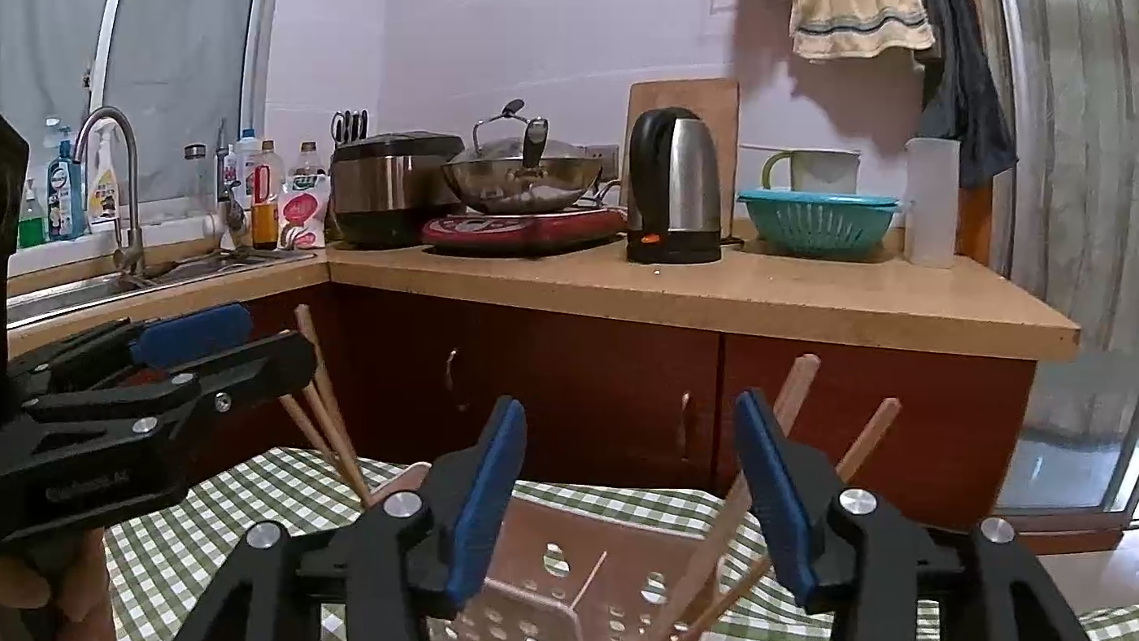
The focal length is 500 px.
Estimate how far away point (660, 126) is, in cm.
68.1
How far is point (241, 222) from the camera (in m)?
0.97
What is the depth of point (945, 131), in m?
0.78
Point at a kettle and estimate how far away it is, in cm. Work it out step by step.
Position in the image: (675, 224)
Endpoints: (629, 185), (718, 185)
Size in pixels = 718 - 629 = 89 px
Real size ~ 13.7 cm
Distance = focal length * real size / size in pixels = 500 * 13.7 / 89 = 77.0 cm
